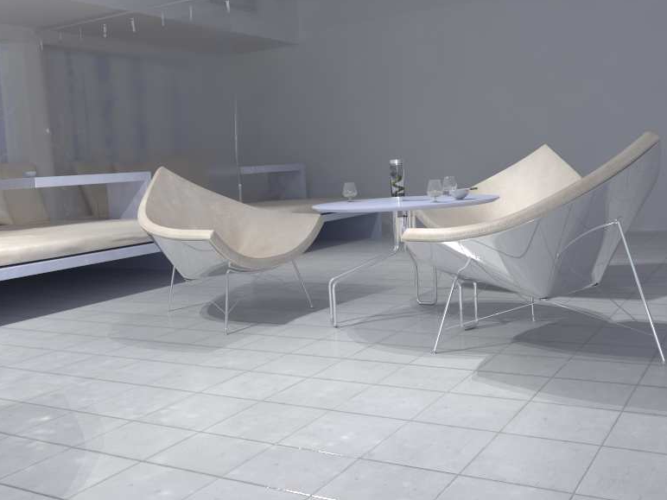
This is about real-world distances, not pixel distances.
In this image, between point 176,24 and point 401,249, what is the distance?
2.47 m

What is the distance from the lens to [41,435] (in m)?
2.15

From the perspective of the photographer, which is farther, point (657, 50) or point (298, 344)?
point (657, 50)

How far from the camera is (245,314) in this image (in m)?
3.80

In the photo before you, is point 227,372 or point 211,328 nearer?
point 227,372

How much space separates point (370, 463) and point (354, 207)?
57.0 inches

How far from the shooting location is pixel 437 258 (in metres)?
2.73

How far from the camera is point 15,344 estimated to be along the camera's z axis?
3.41m

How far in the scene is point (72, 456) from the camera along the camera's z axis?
6.50ft

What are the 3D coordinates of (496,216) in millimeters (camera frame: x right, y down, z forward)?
(925, -192, 4379)

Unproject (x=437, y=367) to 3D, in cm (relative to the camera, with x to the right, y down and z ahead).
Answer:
(36, 40, 264)

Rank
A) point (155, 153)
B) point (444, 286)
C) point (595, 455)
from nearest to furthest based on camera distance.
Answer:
point (595, 455), point (444, 286), point (155, 153)

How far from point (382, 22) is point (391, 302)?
440 centimetres

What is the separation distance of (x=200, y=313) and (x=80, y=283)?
1747mm

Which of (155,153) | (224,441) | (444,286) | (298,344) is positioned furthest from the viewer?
(155,153)

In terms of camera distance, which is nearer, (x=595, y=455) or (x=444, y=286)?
(x=595, y=455)

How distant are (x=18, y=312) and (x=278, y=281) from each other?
1.54m

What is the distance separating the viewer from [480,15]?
7020 millimetres

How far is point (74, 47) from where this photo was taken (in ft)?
20.0

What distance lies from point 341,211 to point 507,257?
2.71 ft

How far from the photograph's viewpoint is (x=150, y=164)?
19.2 feet

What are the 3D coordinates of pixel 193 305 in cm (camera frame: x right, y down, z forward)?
(-76, 30, 415)

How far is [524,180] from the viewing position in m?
4.38
